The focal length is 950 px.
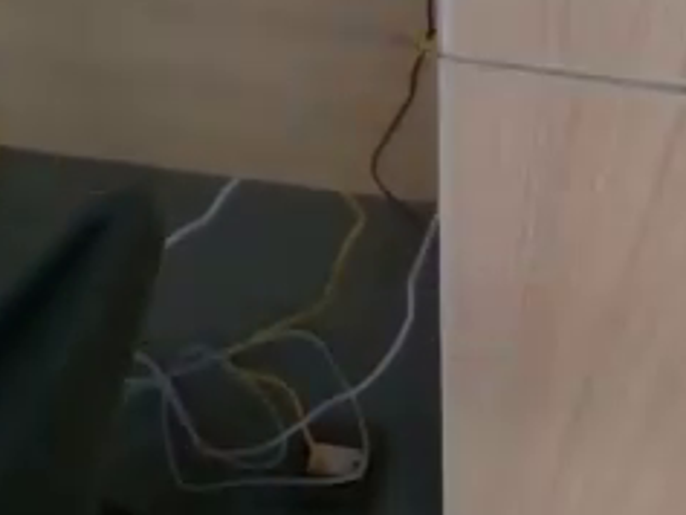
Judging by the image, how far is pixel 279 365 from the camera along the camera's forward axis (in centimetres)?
121.9

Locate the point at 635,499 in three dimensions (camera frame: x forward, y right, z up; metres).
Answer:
(0.699, 0.222, -0.183)

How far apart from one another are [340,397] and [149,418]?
0.23 meters

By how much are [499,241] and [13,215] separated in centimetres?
110.4

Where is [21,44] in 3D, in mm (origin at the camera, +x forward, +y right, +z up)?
(1215, -381, 257)

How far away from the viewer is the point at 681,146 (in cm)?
31.1

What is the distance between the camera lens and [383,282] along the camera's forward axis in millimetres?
1249

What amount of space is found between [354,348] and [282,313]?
10.7 centimetres

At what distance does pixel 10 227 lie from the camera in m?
1.37

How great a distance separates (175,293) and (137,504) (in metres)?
0.27

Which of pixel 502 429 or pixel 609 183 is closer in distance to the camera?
pixel 609 183

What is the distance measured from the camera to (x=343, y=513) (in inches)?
44.09

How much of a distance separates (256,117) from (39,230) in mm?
351

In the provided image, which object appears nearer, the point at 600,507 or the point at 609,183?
the point at 609,183

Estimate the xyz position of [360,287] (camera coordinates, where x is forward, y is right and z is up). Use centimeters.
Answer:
(125.2, 2.8, -4.1)

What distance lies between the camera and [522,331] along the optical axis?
18.36 inches

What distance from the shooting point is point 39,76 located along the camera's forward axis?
126.6 cm

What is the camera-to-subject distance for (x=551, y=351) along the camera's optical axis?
0.48 metres

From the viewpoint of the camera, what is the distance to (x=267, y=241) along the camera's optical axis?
1.30 m

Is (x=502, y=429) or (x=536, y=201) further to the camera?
(x=502, y=429)

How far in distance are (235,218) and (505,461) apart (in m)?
0.73
